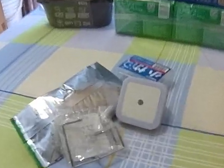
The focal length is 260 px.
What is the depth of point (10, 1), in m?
1.37
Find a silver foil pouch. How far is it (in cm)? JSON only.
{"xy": [42, 119], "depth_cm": 32.3}
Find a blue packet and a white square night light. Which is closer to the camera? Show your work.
Blue packet: at (144, 68), depth ≈ 39.8 cm
White square night light: at (141, 103), depth ≈ 33.8 cm
Compare the depths: 33.8 < 39.8
Answer: white square night light
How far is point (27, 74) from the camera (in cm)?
47.6
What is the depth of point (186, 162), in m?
0.30
